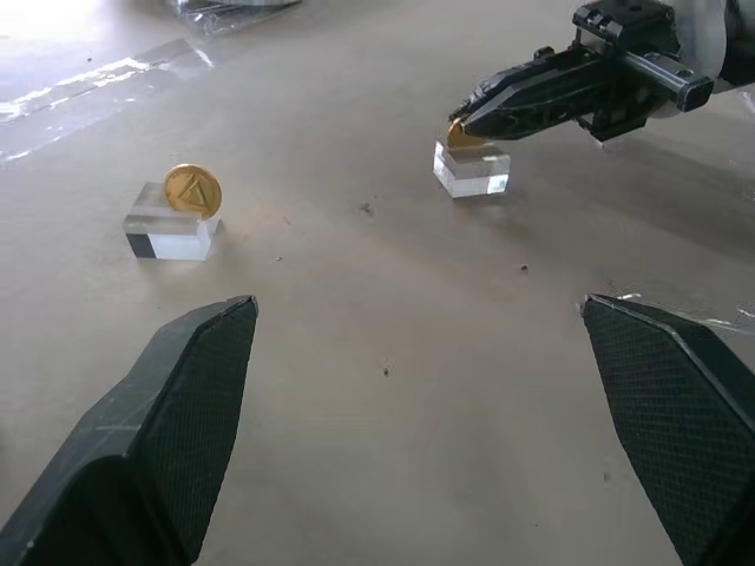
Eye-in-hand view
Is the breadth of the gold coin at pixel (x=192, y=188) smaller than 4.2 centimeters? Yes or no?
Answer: yes
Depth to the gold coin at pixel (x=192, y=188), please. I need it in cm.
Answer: 19.1 centimeters
